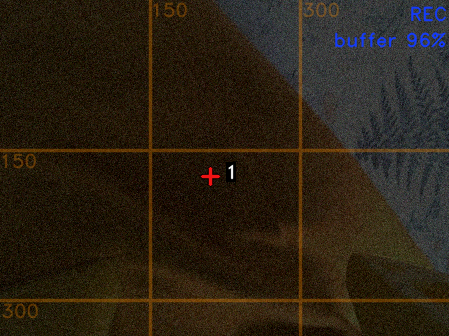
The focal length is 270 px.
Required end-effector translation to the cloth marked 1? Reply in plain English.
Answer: Expressed in the hand's own frame, the displacement to the cloth marked 1 is 1 cm left, 3 cm up and 2 cm forward.
